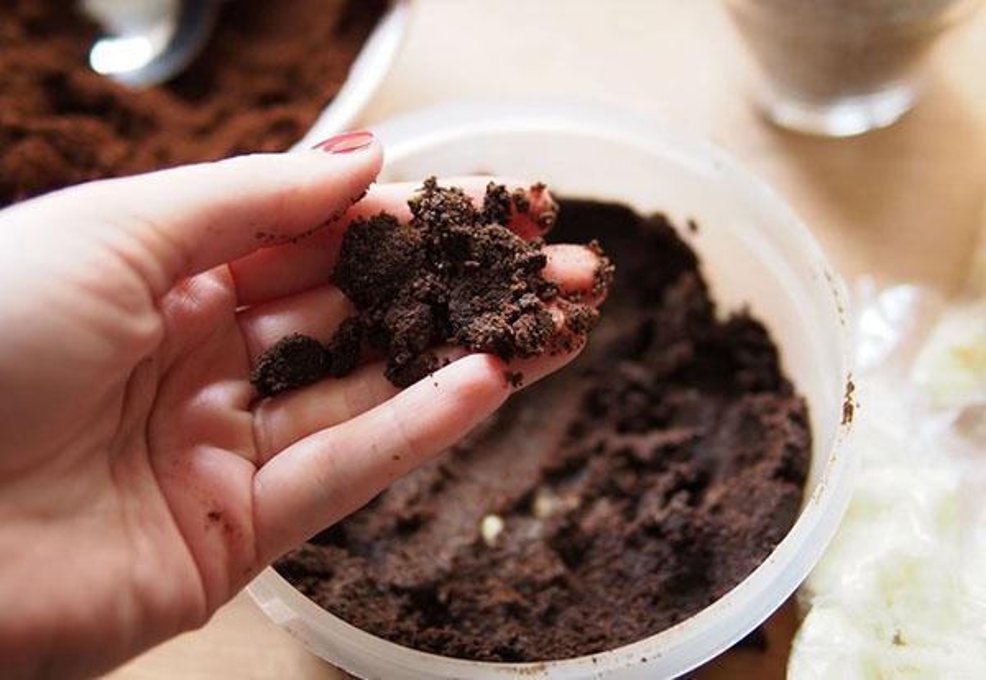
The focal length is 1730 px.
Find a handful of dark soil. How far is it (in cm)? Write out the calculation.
Pixel: (436, 293)
Opposite edges: (255, 368), (600, 253)
Apparent size = √((600 − 255)² + (368 − 253)²) = 364 px
Physical size ≈ 8.0 cm
Distance = focal length × physical size ÷ apparent size = 1730 × 8.0 ÷ 364 = 38.0 cm
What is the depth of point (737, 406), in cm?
43.3
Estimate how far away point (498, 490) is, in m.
0.437
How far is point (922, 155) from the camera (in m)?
0.472
